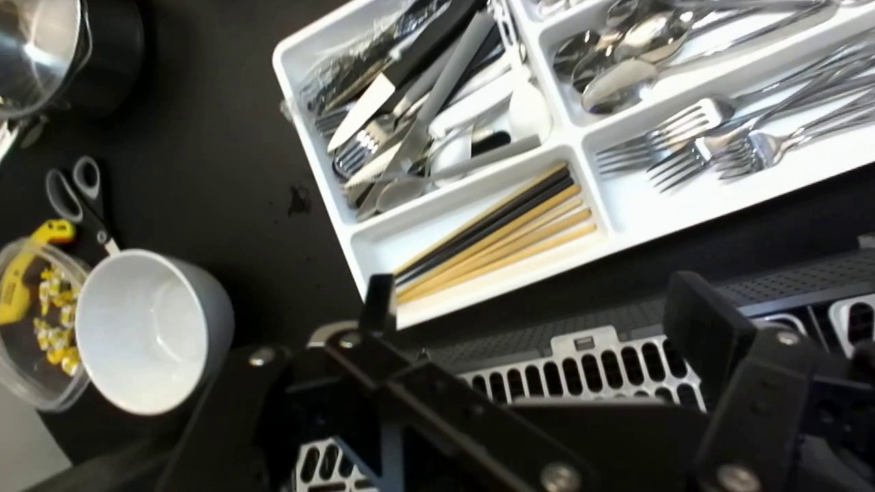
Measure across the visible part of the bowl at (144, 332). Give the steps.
Physical size ≈ 16.4 cm
Opposite edges: (126, 412), (174, 257)
Apparent size = √((174 − 126)² + (412 − 257)²) = 162 px
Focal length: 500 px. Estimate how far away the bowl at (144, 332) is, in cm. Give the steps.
Distance from the camera = focal length × physical size / apparent size = 500 × 16.4 / 162 = 50.6 cm
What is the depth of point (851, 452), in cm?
11.3
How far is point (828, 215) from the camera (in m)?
0.391
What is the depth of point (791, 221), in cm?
39.8
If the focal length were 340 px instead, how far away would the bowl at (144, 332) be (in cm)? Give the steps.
Distance from the camera = focal length × physical size / apparent size = 340 × 16.4 / 162 = 34.4 cm
